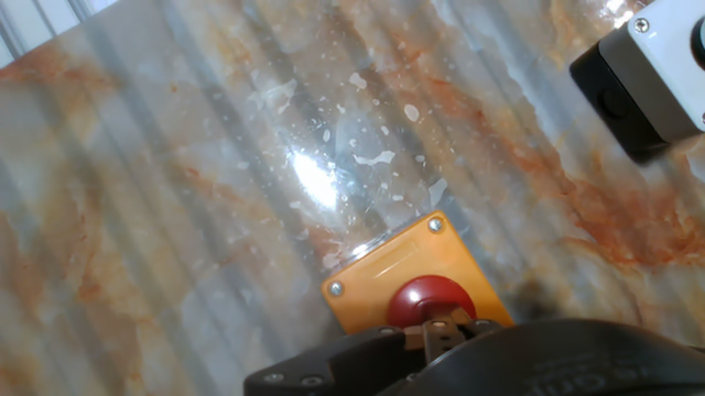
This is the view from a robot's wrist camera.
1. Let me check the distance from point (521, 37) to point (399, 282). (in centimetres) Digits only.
18.6
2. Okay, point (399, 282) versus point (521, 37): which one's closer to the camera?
point (399, 282)
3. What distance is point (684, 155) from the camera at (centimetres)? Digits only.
32.2
